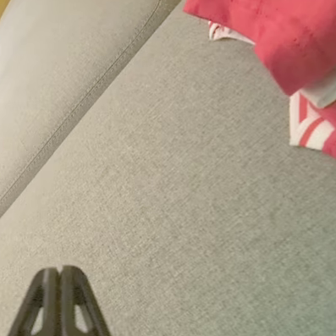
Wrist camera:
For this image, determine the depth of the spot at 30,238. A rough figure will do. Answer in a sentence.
Looking through the camera, the spot at 30,238 is about 34 centimeters away.

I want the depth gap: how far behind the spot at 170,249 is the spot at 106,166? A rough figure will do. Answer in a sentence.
The difference in camera distance, the spot at 106,166 minus the spot at 170,249, is 10 centimeters.

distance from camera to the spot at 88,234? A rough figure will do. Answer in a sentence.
From the viewpoint of this photo, the spot at 88,234 is 28 centimeters away.

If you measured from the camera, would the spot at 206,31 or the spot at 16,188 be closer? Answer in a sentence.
Looking at the spot at 206,31 and the spot at 16,188, what sits nearer the lens is the spot at 206,31.

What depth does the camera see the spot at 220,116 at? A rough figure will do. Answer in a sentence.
The estimated depth of the spot at 220,116 from the camera is 26 centimeters.

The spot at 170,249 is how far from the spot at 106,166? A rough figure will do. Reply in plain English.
Straight-line distance, the spot at 106,166 to the spot at 170,249: 12 centimeters.

